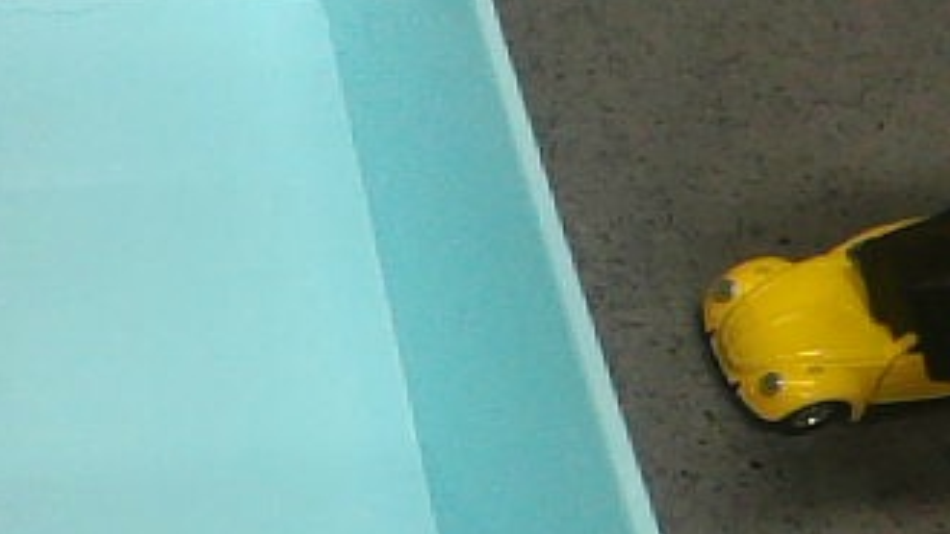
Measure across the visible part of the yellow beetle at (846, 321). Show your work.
Physical size ~ 4.1 cm
Edge pixels: (828, 251), (868, 405)
Size in the image = sqrt((868 - 828)**2 + (405 - 251)**2) = 159 px
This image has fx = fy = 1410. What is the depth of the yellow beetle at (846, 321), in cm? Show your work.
Depth = focal length * physical size / size in the image = 1410 * 4.1 / 159 = 36.4 cm
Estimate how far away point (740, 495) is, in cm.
36.2
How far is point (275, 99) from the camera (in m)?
0.422
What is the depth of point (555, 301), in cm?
25.6
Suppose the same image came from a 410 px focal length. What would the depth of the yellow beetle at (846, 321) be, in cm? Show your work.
Depth = focal length * physical size / size in the image = 410 * 4.1 / 159 = 10.6 cm
